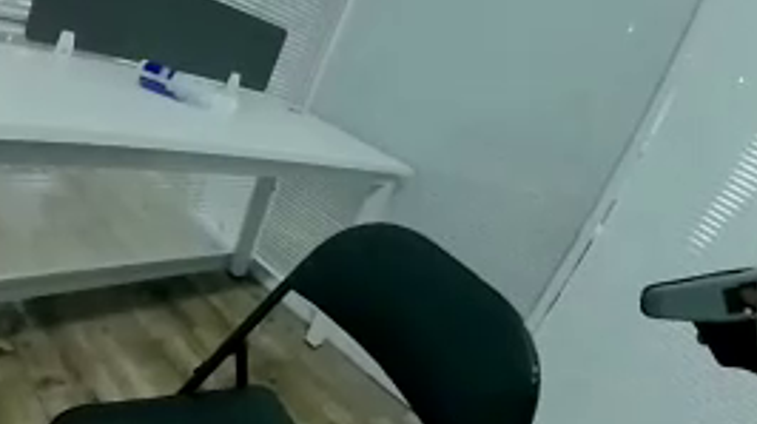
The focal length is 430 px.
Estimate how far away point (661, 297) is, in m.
0.306
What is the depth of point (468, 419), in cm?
48.6
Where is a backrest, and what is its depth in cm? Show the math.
Location: (451, 342)
Endpoints: (389, 374), (487, 287)
Size in pixels = sqrt((487 - 389)^2 + (374 - 287)^2) = 131 px
Actual size ≈ 17.6 cm
Distance = focal length * actual size / size in pixels = 430 * 17.6 / 131 = 57.8 cm
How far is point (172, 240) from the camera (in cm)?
152.9
